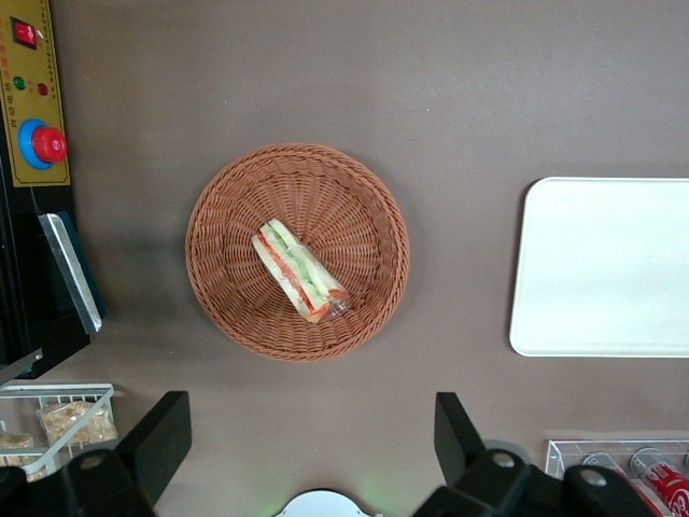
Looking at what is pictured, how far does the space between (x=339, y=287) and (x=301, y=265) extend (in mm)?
58

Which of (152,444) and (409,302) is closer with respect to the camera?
(152,444)

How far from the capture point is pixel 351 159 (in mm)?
511

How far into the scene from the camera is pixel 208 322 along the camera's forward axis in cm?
62.9

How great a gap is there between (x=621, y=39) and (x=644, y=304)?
14.40 inches

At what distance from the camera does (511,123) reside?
55.2cm

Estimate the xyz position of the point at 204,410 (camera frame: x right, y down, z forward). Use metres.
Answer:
(-0.230, 0.235, 0.667)

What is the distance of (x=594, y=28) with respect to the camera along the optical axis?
524 mm

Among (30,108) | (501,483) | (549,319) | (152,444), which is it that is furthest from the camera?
(549,319)

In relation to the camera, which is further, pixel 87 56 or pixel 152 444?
pixel 87 56

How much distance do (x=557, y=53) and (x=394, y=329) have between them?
42.8cm

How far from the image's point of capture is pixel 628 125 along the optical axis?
551 mm

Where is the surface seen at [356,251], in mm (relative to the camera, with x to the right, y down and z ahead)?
(13, -18, 583)

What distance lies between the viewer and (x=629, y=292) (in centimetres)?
60.7

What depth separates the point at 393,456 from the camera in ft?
2.24

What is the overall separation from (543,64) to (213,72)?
16.79 inches

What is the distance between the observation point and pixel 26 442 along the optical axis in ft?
2.20

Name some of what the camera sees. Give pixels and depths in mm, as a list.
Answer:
- tray (602, 270): 599 mm
- sandwich (300, 270): 509 mm
- basket (233, 215): 575 mm
